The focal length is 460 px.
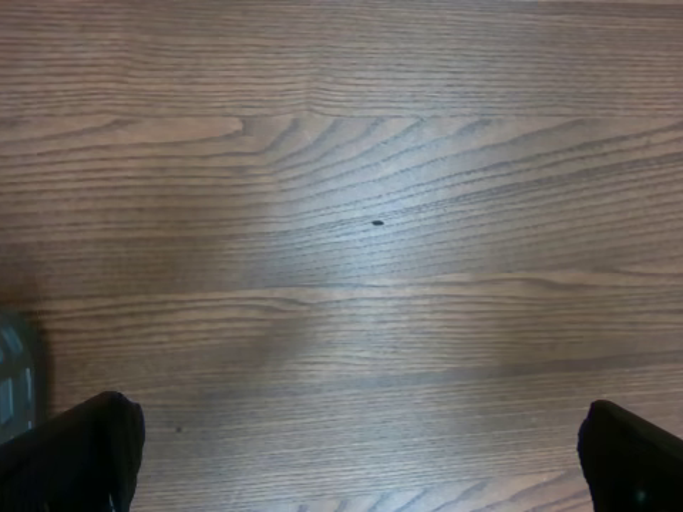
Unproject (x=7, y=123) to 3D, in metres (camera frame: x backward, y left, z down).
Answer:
(-0.313, 0.222, -0.089)

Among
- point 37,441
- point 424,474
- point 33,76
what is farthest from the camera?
point 424,474

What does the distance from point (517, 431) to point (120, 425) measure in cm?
34.1

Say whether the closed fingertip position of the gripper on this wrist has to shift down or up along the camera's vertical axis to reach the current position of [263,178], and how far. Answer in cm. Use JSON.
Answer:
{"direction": "up", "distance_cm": 8.9}

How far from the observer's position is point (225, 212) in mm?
331

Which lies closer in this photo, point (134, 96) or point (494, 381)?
point (134, 96)

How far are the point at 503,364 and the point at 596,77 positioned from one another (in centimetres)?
24.2

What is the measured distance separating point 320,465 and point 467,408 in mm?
120

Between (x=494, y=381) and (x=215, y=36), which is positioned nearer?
(x=215, y=36)

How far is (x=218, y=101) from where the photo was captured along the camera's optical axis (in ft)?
1.08

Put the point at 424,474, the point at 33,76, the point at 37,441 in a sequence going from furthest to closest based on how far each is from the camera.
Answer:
the point at 424,474 → the point at 33,76 → the point at 37,441

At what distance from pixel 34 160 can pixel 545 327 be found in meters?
0.39

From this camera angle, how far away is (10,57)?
0.31 meters

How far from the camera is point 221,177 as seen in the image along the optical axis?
0.33 m

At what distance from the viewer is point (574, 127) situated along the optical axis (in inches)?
14.18

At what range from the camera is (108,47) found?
1.048ft

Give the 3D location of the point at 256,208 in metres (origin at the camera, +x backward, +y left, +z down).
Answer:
(-0.333, 0.060, -0.034)

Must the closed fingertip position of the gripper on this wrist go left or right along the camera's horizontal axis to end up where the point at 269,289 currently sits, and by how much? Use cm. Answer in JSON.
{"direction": "left", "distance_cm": 5.4}

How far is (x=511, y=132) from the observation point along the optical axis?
35.4cm

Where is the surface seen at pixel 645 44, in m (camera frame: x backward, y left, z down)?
(-0.366, -0.248, -0.173)

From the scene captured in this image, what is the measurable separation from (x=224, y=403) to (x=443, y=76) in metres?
0.29

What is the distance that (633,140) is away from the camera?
36.6 cm

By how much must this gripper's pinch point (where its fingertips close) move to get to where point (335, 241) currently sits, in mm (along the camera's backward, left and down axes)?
(-245, 7, -45)

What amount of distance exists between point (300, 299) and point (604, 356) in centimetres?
25.1

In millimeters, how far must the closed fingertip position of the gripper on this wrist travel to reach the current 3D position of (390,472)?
288

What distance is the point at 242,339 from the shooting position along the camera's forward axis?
1.095 feet

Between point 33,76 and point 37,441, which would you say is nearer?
point 37,441
